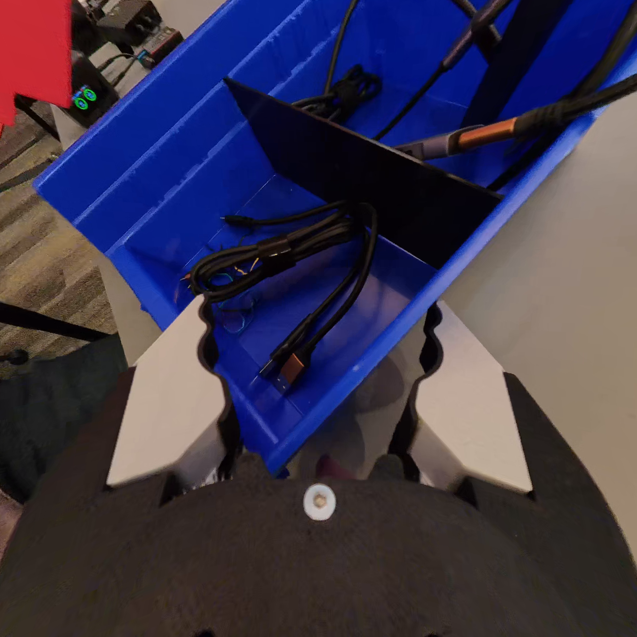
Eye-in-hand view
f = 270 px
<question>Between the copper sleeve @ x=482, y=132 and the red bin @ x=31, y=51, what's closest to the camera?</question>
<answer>The copper sleeve</answer>
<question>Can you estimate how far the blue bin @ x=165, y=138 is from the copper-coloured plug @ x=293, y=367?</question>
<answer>7in</answer>
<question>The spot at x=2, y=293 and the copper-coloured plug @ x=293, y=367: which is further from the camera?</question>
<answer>The spot at x=2, y=293</answer>
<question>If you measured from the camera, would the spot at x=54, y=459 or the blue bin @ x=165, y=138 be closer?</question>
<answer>The blue bin @ x=165, y=138</answer>
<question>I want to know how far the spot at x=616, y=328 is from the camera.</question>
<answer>6in</answer>
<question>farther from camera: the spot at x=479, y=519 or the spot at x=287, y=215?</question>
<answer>The spot at x=287, y=215</answer>
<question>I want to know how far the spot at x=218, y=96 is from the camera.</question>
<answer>7in</answer>
